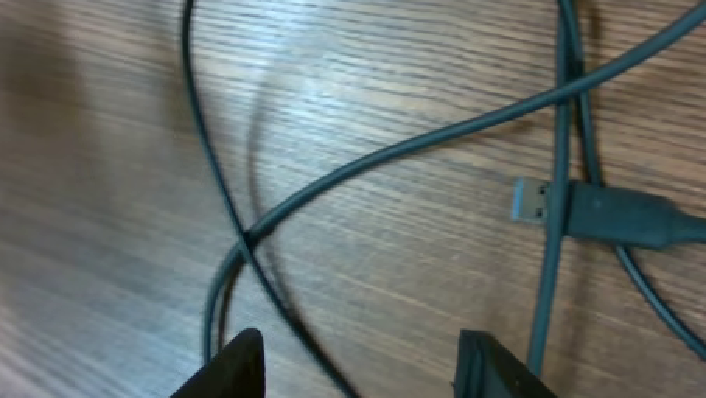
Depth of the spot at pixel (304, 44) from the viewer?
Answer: It's about 17.0 centimeters away.
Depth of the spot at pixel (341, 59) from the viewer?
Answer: It's about 16.5 centimeters away.
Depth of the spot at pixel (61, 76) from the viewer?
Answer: It's about 21.4 centimeters away.
